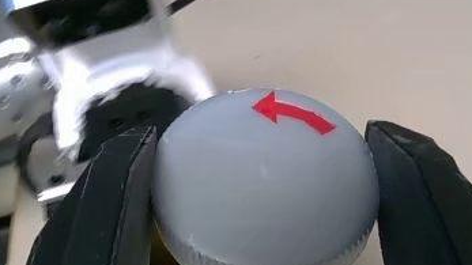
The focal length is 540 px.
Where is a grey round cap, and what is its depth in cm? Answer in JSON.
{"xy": [265, 190], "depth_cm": 10.8}
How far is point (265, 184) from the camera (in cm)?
10.8
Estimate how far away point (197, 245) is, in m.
0.102
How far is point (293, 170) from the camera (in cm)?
11.0
